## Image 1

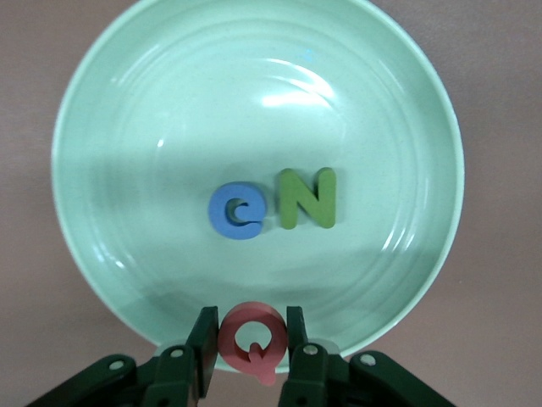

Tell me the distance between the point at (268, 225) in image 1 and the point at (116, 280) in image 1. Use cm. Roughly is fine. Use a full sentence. The actual distance between the point at (268, 225) in image 1 and the point at (116, 280) in image 1 is close to 9 cm.
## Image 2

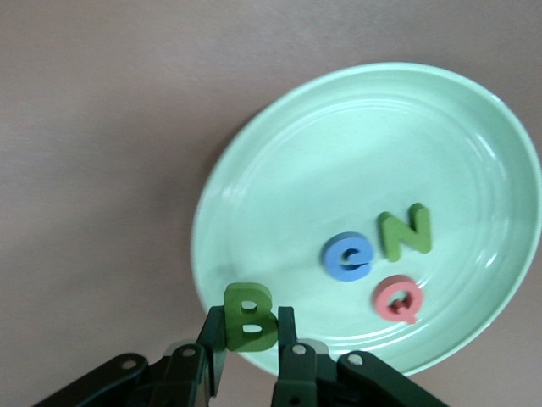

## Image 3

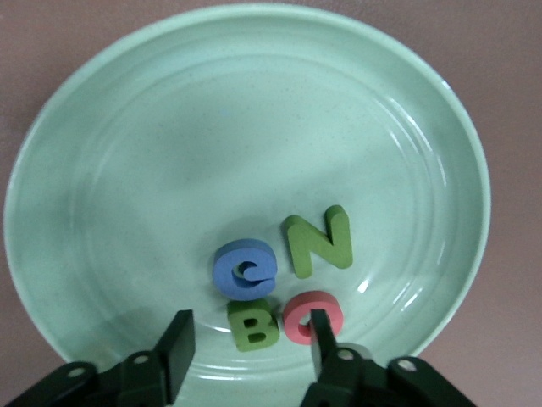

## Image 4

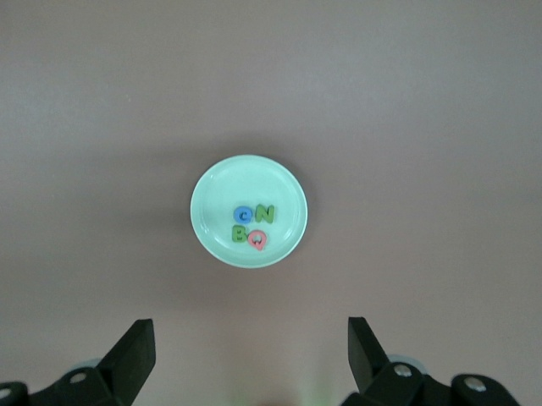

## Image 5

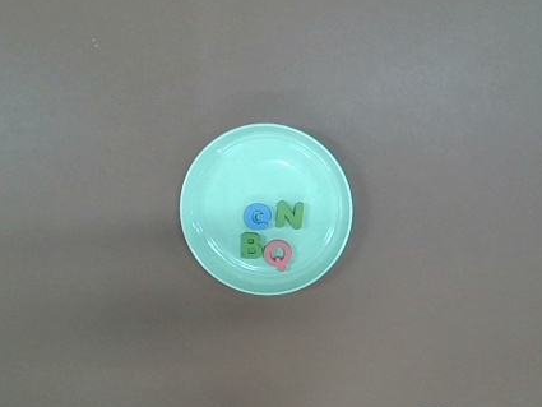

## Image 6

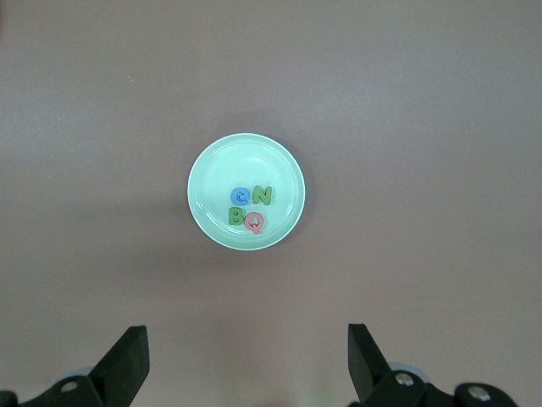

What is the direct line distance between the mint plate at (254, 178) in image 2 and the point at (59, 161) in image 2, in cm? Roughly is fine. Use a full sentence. From the mint plate at (254, 178) in image 2 to the point at (59, 161) in image 2 it is 11 cm.
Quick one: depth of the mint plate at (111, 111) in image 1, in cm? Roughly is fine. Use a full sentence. The mint plate at (111, 111) in image 1 lies at roughly 16 cm from the camera.
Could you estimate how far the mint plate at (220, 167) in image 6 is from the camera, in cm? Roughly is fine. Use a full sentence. The camera sees the mint plate at (220, 167) in image 6 at a depth of 58 cm.
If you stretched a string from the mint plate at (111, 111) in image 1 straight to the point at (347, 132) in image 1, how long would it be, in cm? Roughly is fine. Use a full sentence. The actual distance between the mint plate at (111, 111) in image 1 and the point at (347, 132) in image 1 is close to 12 cm.
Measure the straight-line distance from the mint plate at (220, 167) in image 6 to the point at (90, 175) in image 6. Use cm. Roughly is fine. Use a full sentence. A straight line from the mint plate at (220, 167) in image 6 to the point at (90, 175) in image 6 would be 24 cm long.
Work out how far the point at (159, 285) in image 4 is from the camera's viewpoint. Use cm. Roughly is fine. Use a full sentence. The range from the camera to the point at (159, 285) in image 4 is 62 cm.
